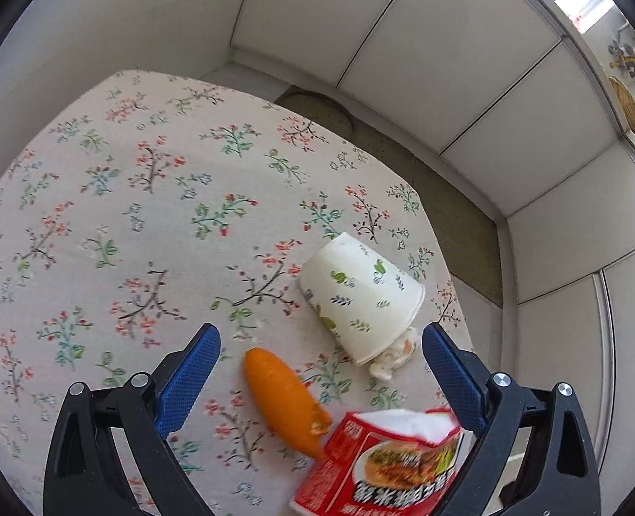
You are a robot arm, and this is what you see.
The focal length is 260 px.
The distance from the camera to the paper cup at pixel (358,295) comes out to 168 millimetres.
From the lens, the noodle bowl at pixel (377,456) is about 118 millimetres away.
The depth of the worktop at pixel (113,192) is 153 millimetres.
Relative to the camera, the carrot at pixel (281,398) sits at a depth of 138 millimetres.
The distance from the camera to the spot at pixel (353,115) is 751 millimetres.
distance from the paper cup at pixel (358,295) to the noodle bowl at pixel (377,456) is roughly 107 millimetres
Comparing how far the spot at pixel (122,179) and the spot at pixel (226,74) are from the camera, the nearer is the spot at pixel (122,179).
